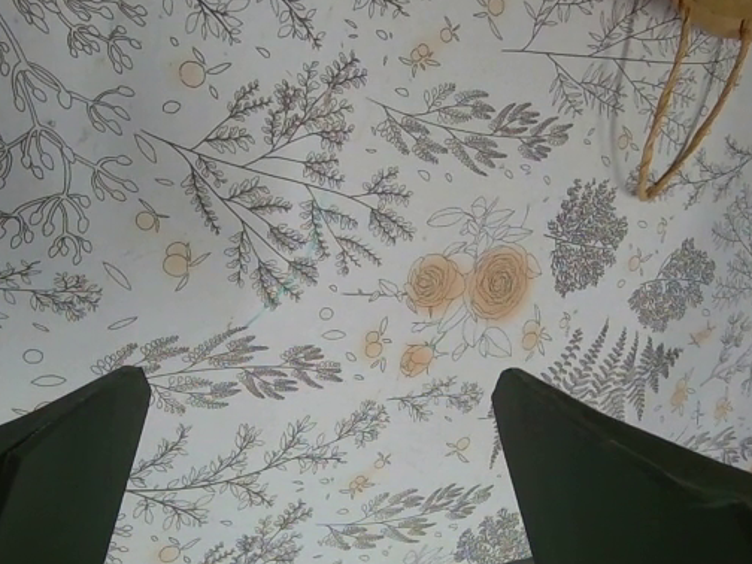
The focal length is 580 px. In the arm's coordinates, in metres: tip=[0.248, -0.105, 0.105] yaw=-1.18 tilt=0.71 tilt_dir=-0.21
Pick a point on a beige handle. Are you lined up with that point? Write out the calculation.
Beige handle: pixel (646, 191)
Going straight down, the gripper lands at: (218, 285)
Error right in the picture: about 0.236 m
Error up in the picture: about 0.027 m
Picture right, in the arm's axes = (cos(yaw), sin(yaw)) = (cos(-1.18), sin(-1.18)) = (0.381, -0.925)
Picture up, in the arm's axes = (-sin(yaw), cos(yaw)) = (0.925, 0.381)
Move = error right * picture right + error up * picture up = 0.236 * (0.381, -0.925) + 0.027 * (0.925, 0.381) = (0.115, -0.208) m
Goal = tip + move = (0.248, -0.105) + (0.115, -0.208) = (0.363, -0.313) m
Distance to move = sqrt(0.115^2 + (-0.208)^2) = 0.238 m
Lined up (within 0.02 m)? 0.238 >= 0.02, so no
